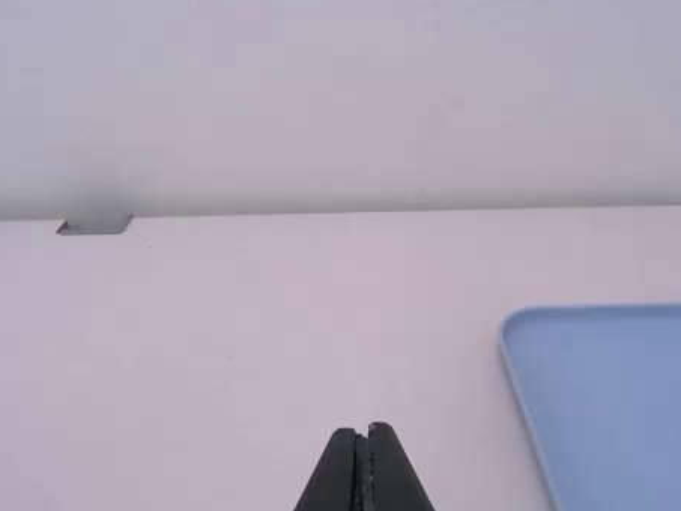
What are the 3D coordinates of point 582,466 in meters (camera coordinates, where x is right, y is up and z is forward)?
(0.133, -0.116, 0.320)

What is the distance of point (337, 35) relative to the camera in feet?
1.727

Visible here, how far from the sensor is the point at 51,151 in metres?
0.581

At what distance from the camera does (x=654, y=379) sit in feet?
1.227

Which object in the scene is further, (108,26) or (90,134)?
(90,134)

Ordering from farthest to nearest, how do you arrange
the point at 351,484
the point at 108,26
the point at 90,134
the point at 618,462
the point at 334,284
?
the point at 90,134
the point at 108,26
the point at 334,284
the point at 618,462
the point at 351,484

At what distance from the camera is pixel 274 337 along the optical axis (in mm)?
428

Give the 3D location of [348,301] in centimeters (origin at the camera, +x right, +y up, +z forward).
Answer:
(0.6, -3.6, 46.3)

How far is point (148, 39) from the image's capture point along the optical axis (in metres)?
0.529

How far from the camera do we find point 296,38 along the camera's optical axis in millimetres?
528

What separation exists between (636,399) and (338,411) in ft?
0.608

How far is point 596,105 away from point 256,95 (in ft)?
1.067

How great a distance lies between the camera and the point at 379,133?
22.47 inches

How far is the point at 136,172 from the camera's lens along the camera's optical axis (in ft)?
1.943

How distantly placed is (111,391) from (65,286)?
143mm

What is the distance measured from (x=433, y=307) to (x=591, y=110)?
0.883 feet

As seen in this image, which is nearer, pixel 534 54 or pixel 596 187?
pixel 534 54

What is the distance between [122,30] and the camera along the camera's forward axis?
0.526 m

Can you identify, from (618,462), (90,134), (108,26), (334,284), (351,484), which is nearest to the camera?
(351,484)

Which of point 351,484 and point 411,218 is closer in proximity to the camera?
point 351,484

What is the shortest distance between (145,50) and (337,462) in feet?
1.747

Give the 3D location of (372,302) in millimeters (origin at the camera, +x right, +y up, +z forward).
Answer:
(25, -37, 461)

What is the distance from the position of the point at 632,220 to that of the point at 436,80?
0.768 ft
